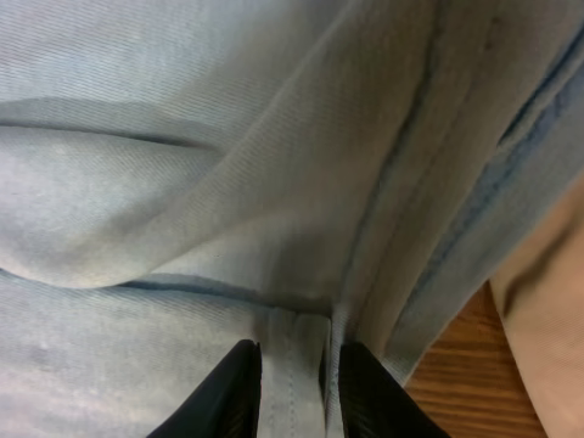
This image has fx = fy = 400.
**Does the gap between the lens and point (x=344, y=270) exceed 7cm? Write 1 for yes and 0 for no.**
1

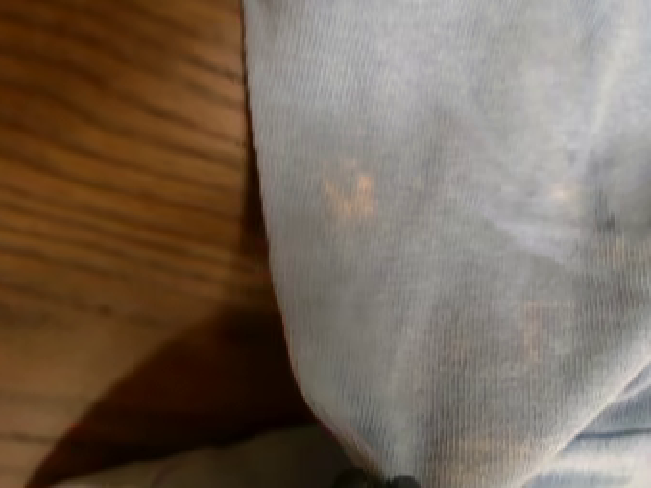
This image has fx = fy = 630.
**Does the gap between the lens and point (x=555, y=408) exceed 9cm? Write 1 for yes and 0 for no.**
1

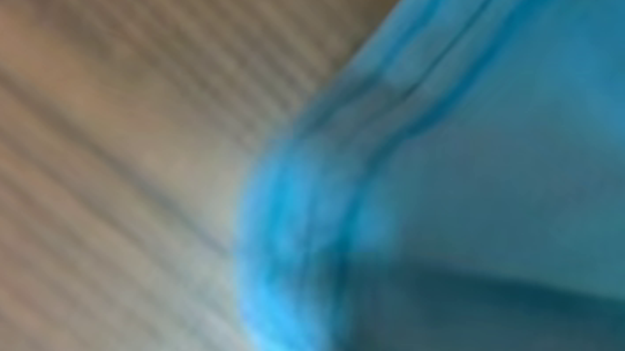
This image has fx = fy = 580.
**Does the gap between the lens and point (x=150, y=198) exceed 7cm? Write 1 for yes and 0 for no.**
1

